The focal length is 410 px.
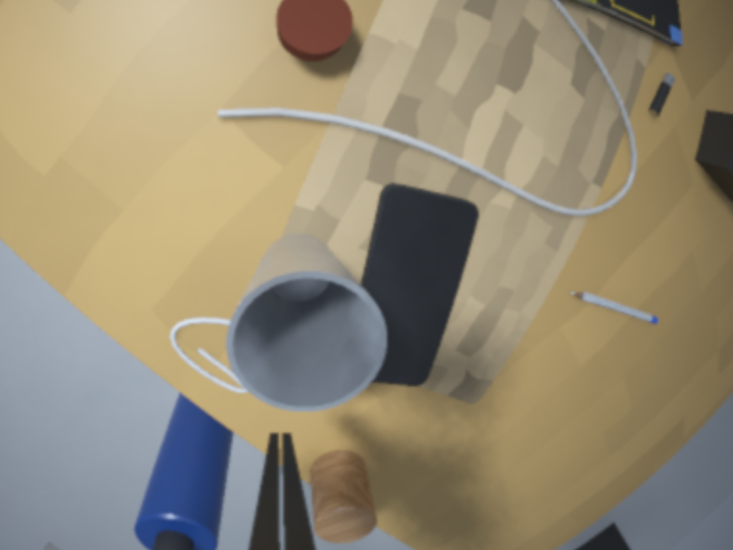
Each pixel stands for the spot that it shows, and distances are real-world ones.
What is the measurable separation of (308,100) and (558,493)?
0.49 m

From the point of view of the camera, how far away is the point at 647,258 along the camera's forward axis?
0.33m

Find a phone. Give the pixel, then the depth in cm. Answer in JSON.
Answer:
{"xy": [416, 274], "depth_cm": 27.9}

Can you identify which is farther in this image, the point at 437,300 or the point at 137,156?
the point at 437,300

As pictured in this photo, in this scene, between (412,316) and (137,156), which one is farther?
(412,316)

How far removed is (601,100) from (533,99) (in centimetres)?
6.6

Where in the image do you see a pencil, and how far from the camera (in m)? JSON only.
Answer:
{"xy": [614, 306], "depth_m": 0.329}

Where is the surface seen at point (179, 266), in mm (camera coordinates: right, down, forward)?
(-123, -7, 255)

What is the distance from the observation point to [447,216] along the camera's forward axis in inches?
10.61

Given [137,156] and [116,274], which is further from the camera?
[116,274]

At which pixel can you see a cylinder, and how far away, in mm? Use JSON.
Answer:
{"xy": [341, 497], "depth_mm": 282}

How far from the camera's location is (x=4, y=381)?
101.3 centimetres

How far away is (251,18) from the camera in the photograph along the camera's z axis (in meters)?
0.21

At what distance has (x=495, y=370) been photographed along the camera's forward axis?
331mm

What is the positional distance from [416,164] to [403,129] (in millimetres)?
24

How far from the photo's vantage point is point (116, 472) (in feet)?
4.01

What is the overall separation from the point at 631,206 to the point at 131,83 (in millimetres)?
385

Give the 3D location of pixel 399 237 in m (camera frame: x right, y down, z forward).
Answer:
(0.021, -0.024, 0.268)

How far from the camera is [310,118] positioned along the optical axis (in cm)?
23.6

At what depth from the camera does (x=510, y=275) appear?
0.30 metres

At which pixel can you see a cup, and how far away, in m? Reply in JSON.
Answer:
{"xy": [304, 329], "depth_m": 0.244}
